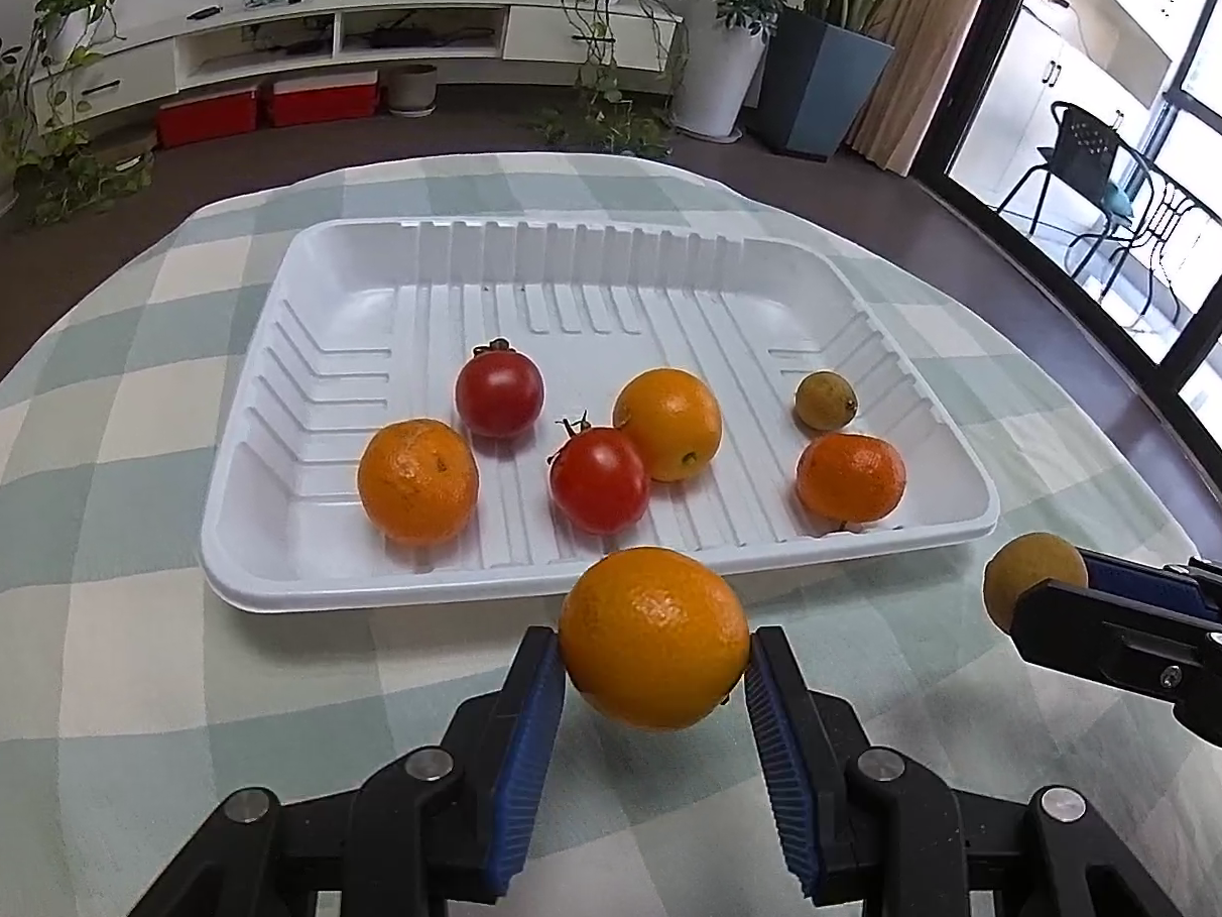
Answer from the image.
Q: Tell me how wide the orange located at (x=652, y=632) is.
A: 1.4 inches
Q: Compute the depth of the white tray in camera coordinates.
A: 10.2 inches
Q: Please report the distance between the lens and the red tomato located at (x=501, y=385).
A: 8.3 inches
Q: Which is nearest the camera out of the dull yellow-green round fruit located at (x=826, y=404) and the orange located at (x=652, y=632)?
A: The orange
